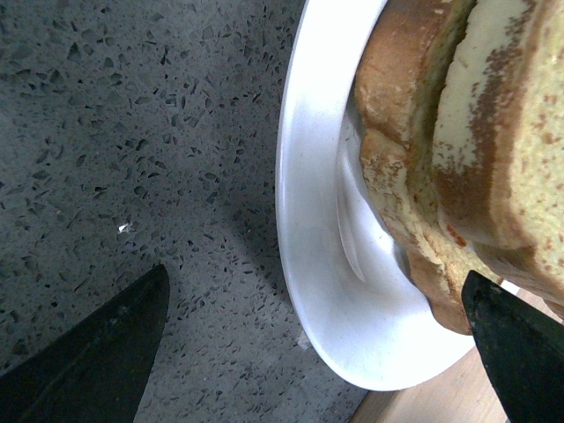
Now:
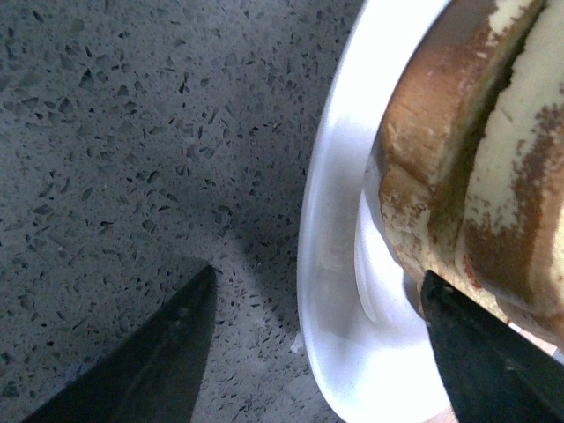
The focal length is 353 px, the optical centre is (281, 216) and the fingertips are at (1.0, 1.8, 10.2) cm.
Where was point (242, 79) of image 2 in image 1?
[220, 51]
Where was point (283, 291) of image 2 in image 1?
[274, 258]
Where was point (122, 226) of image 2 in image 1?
[115, 192]
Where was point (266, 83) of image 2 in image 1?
[243, 55]
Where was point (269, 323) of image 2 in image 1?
[263, 291]
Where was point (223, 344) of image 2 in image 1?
[219, 310]
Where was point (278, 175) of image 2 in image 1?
[261, 144]
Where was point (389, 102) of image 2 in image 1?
[359, 65]
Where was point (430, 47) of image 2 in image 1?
[392, 9]
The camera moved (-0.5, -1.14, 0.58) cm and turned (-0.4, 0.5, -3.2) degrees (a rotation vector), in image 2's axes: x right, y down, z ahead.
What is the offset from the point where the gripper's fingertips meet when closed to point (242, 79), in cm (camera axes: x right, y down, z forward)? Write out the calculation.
In image 1: (220, 51)
Lens distortion: small
With the camera's turn undone = (220, 51) rotated by (0.4, -0.5, 3.2) degrees = (226, 44)
Parallax in y = 44 - 79 = -35 px
Pixels from centre = 44 - 216 = -172 px
Depth = (focal length · move down - pixels from centre · move ahead) / parallax = (353 · (-1.14) - (-172) · 0.58) / (-35) = (-402.42 - (-99.76)) / (-35) = -302.66 / (-35) = 8.6 cm
Right of the camera = (x - centre x) · depth / focal length = (242 - 281) · 8.6 / 353 = -1.0 cm
Down from the camera = (y - centre y) · depth / focal length = (79 - 216) · 8.6 / 353 = -3.3 cm
Offset = (right, down, depth) - fingertips = (-1.0, -3.3, 8.6) - (1.0, 1.8, 10.2) = (-2.0, -5.1, -1.6) cm
Between the fingers? no
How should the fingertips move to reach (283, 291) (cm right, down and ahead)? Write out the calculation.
In image 1: (274, 258)
Lens distortion: small
With the camera's turn undone = (274, 258) rotated by (0.4, -0.5, 3.2) degrees = (269, 255)
Parallax in y = 255 - 291 = -36 px
Pixels from centre = 255 - 216 = 39 px
Depth = (focal length · move down - pixels from centre · move ahead) / parallax = (353 · (-1.14) - 39 · 0.58) / (-36) = (-402.42 - 22.62) / (-36) = -425.04 / (-36) = 11.8 cm
Right of the camera = (x - centre x) · depth / focal length = (283 - 281) · 11.8 / 353 = 0.1 cm
Down from the camera = (y - centre y) · depth / focal length = (291 - 216) · 11.8 / 353 = 2.5 cm
Offset = (right, down, depth) - fingertips = (0.1, 2.5, 11.8) - (1.0, 1.8, 10.2) = (-0.9, 0.7, 1.6) cm
Between the fingers? maybe
